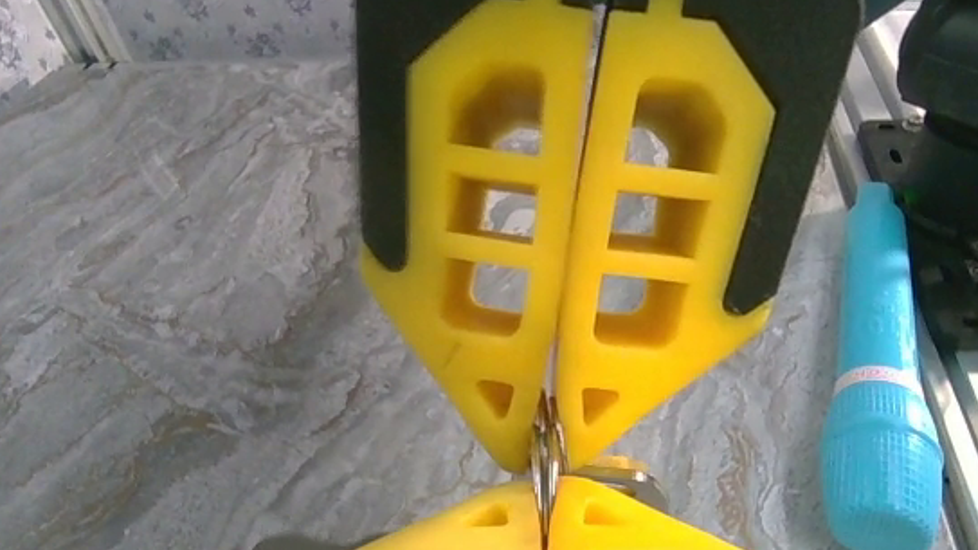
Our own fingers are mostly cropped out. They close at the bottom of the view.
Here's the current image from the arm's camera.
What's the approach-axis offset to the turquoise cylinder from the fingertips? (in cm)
17.1
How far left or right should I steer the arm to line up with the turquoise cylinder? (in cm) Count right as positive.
14.1
